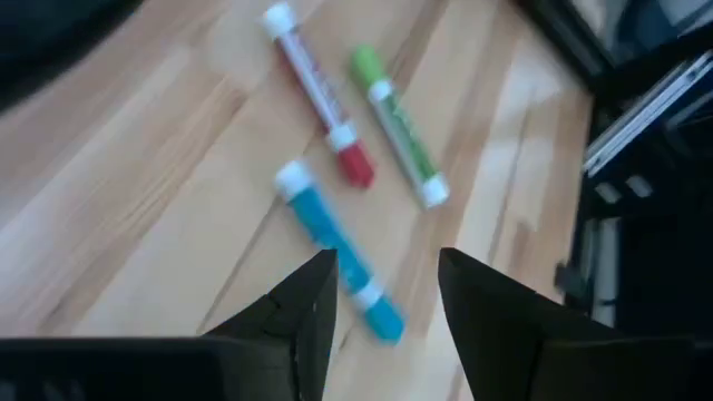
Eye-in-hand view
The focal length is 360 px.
Q: For the tool to point directly at the red marker at (279, 18), does it move up or down in the camera picture?
A. down B. up
A: B. up
Q: For the red marker at (279, 18), what's the left/right correction for the gripper?
A. right: 5.8 cm B. left: 5.8 cm
A: B. left: 5.8 cm
Q: How far to go forward till I'm level with the green marker at (429, 183)?
A. 10.3 cm B. 14.8 cm
A: B. 14.8 cm
Q: Side of the green marker at (429, 183) with respect to the end effector: left or right?
A. left B. right
A: B. right
